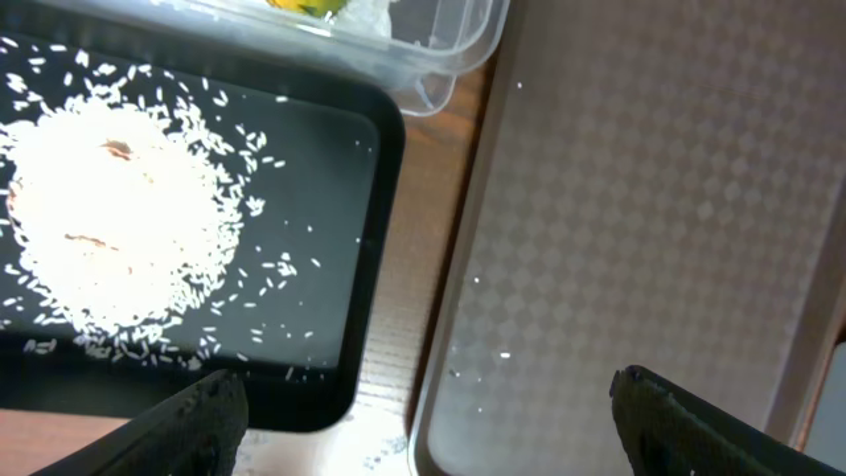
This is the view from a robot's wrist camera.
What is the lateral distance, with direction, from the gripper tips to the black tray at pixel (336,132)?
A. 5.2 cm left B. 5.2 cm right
A.
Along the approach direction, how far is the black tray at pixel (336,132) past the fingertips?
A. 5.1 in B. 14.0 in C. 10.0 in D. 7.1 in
D.
